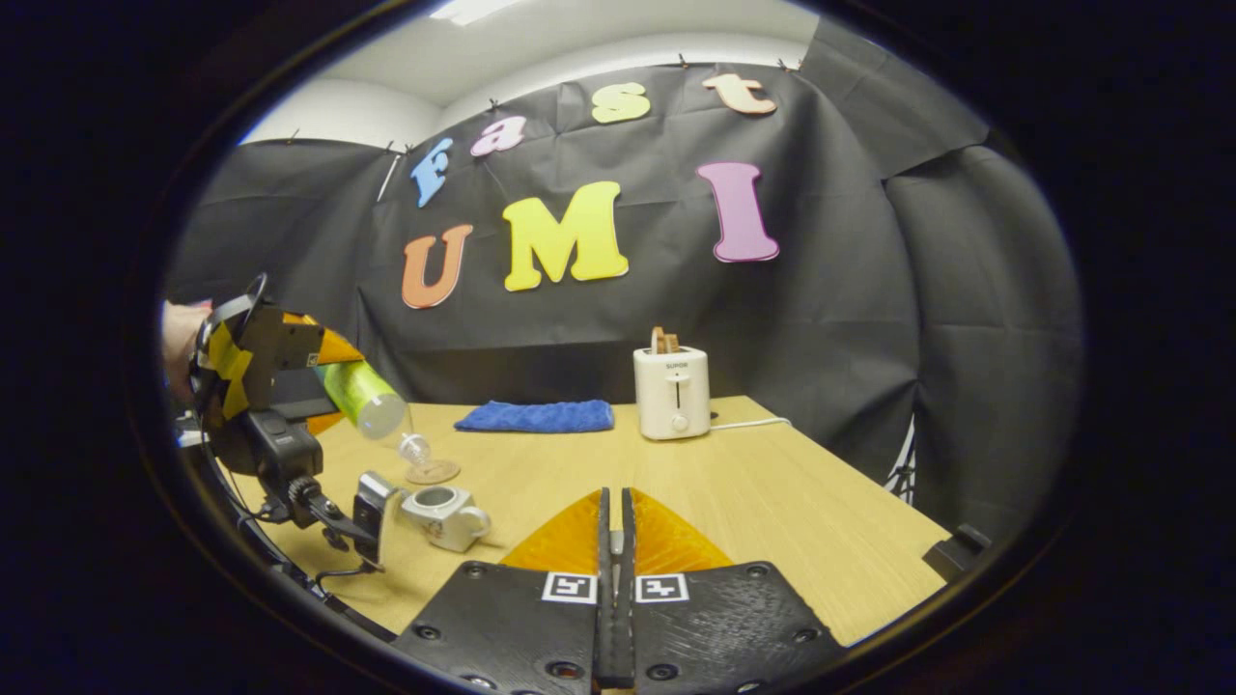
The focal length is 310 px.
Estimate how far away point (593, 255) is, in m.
0.752
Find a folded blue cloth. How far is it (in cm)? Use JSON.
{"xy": [537, 416], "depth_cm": 66.2}
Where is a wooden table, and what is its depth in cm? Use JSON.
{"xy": [772, 502], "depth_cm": 27.3}
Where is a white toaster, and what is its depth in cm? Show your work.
Location: (672, 392)
Edge pixels: (635, 395), (709, 390)
Size in pixels = √((709 - 635)² + (395 - 390)²) = 74 px
True size ≈ 12.7 cm
Depth = focal length × true size / size in pixels = 310 × 12.7 / 74 = 53.2 cm
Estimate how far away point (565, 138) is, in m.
0.755
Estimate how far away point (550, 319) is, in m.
0.787
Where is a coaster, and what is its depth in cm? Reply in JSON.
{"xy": [432, 472], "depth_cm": 37.9}
